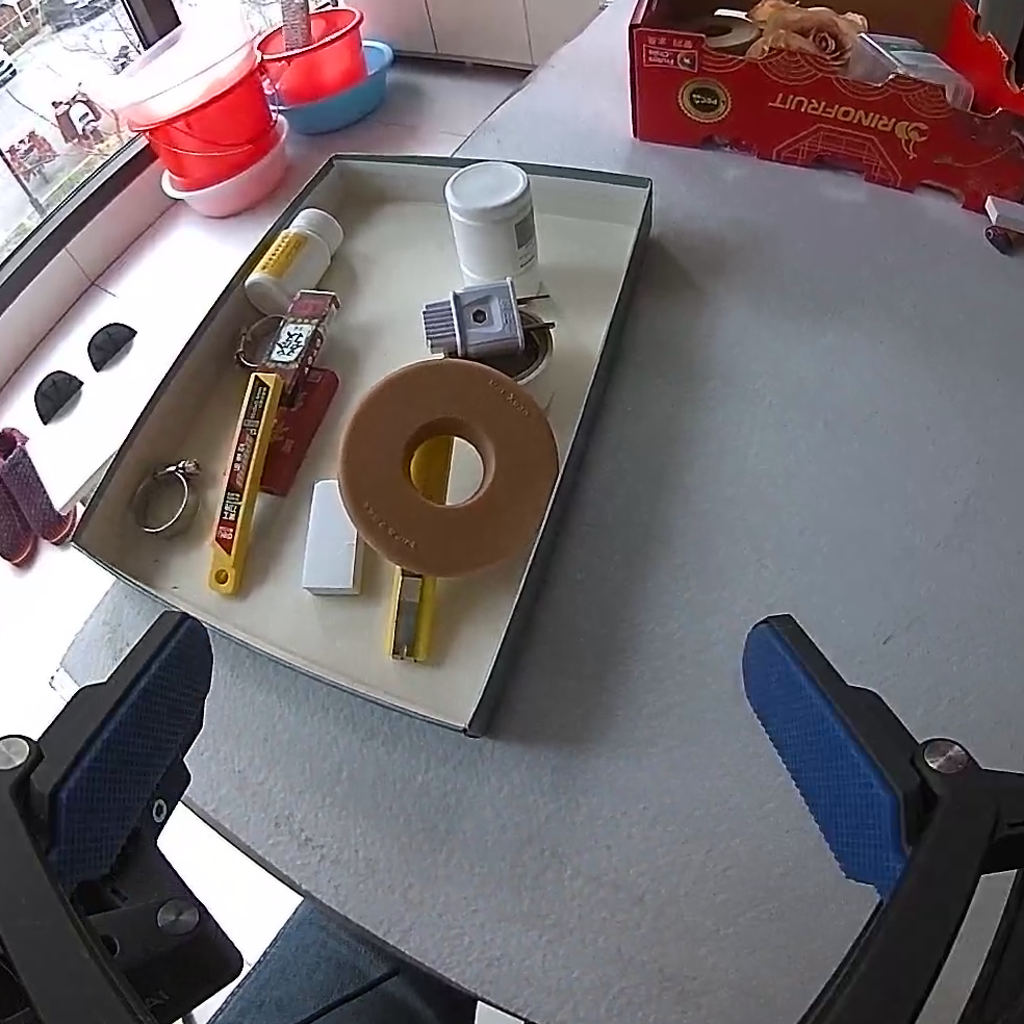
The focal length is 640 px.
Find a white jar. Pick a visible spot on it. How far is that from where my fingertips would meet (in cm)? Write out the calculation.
Where the fingertips would meet: pixel (480, 609), depth ≈ 12.9 cm
White jar: pixel (491, 219), depth ≈ 27.2 cm
Forward = object depth - fingertip depth = 27.2 - 12.9 = 14.3 cm
Right of the fingertips ≈ 0.6 cm
Down from the fingertips ≈ -13.1 cm
Straight-line distance = √(forward² + right² + down²) = √(14.3² + 0.6² + (-13.1)²) = 19.4 cm
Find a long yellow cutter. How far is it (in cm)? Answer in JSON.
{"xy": [241, 482], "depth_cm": 27.3}
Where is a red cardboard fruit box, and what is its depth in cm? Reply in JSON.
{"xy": [833, 97], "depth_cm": 30.9}
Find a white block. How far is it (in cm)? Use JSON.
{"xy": [333, 539], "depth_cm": 26.3}
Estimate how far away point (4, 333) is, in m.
1.176
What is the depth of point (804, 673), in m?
0.088
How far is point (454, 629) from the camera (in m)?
0.246
